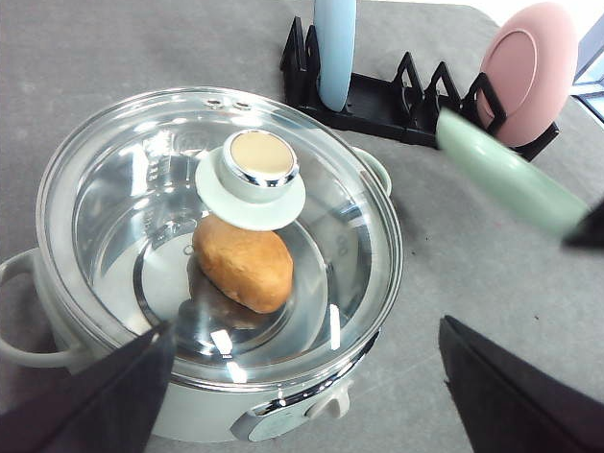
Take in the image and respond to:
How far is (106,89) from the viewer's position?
1.727 ft

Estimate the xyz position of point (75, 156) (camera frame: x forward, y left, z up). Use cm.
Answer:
(29.1, 14.8, 4.6)

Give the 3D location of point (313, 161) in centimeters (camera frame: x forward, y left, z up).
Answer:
(38.1, -1.0, 5.7)

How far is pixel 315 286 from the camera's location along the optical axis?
399 millimetres

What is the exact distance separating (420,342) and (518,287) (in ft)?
0.588

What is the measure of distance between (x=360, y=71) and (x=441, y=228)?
31.7 cm

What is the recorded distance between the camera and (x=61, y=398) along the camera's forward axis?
0.084 metres

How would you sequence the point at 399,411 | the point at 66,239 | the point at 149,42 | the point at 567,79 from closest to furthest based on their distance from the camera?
the point at 66,239 < the point at 399,411 < the point at 567,79 < the point at 149,42

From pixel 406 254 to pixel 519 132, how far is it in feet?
0.912

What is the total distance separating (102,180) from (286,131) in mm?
148

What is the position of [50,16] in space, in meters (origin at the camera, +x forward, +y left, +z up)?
(0.574, 0.326, 0.273)

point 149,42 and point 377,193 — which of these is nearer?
point 377,193

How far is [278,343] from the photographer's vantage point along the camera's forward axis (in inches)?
14.39

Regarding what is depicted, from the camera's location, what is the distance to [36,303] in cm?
36.4

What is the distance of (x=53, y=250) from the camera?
0.251m

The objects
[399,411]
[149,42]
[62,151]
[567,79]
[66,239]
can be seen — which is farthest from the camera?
[149,42]

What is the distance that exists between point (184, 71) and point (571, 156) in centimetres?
67.5

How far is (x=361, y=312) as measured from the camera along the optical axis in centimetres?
30.1

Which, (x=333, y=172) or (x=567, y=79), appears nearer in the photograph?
(x=333, y=172)

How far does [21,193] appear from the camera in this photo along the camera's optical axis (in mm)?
417

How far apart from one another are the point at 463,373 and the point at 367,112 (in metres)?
0.578

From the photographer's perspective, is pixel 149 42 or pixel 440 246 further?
pixel 149 42

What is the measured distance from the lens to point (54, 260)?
9.70 inches
